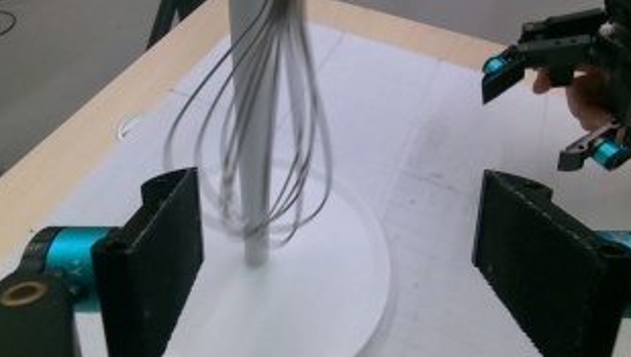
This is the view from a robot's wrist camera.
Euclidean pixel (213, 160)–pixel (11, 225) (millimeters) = 177
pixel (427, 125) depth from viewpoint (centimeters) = 47.1
